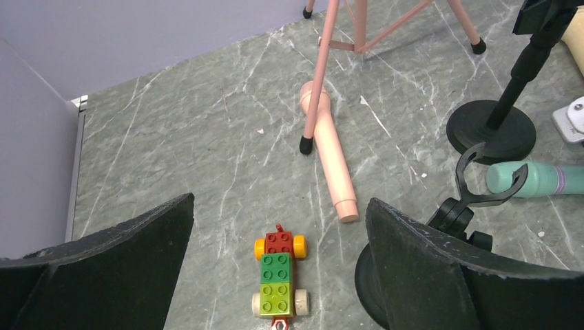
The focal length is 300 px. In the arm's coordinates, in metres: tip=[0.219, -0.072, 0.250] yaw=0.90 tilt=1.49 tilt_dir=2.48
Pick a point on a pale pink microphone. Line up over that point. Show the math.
Pale pink microphone: at (331, 156)
Spot straight below the gripper: (316, 296)
Offset right in the image ≈ 0.029 m
Offset up in the image ≈ 0.174 m
Image right, in the arm's axes = (cos(yaw), sin(yaw)) = (cos(0.90), sin(0.90)) = (0.622, 0.783)
Image up, in the arm's axes = (-sin(yaw), cos(yaw)) = (-0.783, 0.622)
Move = offset right · image right + offset up · image up = 0.029 · (0.622, 0.783) + 0.174 · (-0.783, 0.622) = (-0.118, 0.131) m
New position = tip + move = (0.219, -0.072) + (-0.118, 0.131) = (0.101, 0.059) m
Length of the move = √((-0.118)² + 0.131²) = 0.176 m
Lined up to begin with (within 0.02 m)? 0.176 ≥ 0.02, so no
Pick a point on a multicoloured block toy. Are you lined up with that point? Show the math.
Multicoloured block toy: at (280, 300)
Spot straight below the gripper: (316, 296)
Offset right in the image ≈ -0.034 m
Offset up in the image ≈ -0.012 m
Image right, in the arm's axes = (cos(yaw), sin(yaw)) = (cos(0.90), sin(0.90)) = (0.622, 0.783)
Image up, in the arm's axes = (-sin(yaw), cos(yaw)) = (-0.783, 0.622)
Move = offset right · image right + offset up · image up = -0.034 · (0.622, 0.783) + (-0.012) · (-0.783, 0.622) = (-0.012, -0.034) m
New position = tip + move = (0.219, -0.072) + (-0.012, -0.034) = (0.207, -0.106) m
Length of the move = √((-0.012)² + (-0.034)²) = 0.036 m
Lined up (within 0.02 m)? 0.036 ≥ 0.02, so no
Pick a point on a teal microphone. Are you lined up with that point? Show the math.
Teal microphone: at (552, 179)
Spot straight below the gripper: (316, 296)
Offset right in the image ≈ 0.285 m
Offset up in the image ≈ 0.117 m
Image right, in the arm's axes = (cos(yaw), sin(yaw)) = (cos(0.90), sin(0.90)) = (0.622, 0.783)
Image up, in the arm's axes = (-sin(yaw), cos(yaw)) = (-0.783, 0.622)
Move = offset right · image right + offset up · image up = 0.285 · (0.622, 0.783) + 0.117 · (-0.783, 0.622) = (0.086, 0.296) m
New position = tip + move = (0.219, -0.072) + (0.086, 0.296) = (0.305, 0.224) m
Length of the move = √(0.086² + 0.296²) = 0.308 m
Lined up (within 0.02 m)? 0.308 ≥ 0.02, so no
